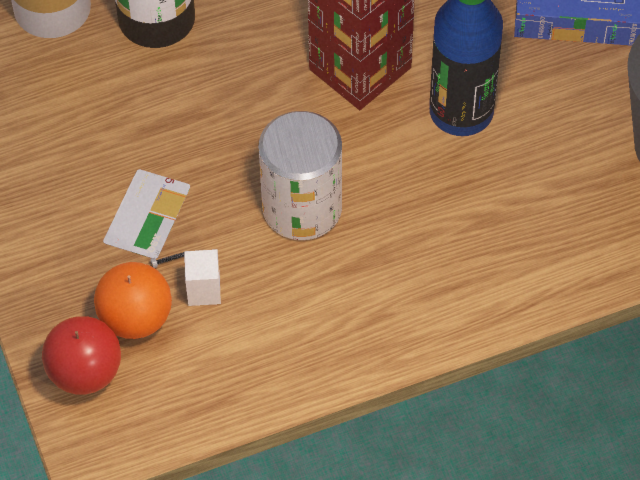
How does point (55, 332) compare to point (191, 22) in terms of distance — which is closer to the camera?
point (55, 332)

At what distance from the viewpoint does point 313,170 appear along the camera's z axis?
188.5 cm

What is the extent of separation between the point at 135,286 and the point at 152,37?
1.010 feet

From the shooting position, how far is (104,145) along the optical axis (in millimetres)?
2033

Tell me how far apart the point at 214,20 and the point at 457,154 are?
0.282 metres

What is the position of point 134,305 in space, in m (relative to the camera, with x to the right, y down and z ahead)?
(-0.162, 0.057, 1.876)

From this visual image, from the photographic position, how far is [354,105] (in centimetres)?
205.1

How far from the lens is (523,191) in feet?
6.569

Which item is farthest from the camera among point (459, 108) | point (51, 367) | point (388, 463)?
point (388, 463)

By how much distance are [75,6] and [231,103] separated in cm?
18.0

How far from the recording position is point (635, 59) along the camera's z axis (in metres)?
1.930

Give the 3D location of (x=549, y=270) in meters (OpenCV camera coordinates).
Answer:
(0.209, 0.028, 1.958)

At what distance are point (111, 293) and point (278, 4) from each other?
0.393 metres

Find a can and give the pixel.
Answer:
(301, 175)

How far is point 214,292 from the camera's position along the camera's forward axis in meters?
1.923

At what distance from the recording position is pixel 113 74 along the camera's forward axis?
207.6cm

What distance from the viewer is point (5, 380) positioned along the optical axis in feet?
9.240

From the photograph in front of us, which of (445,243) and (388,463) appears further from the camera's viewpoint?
(388,463)
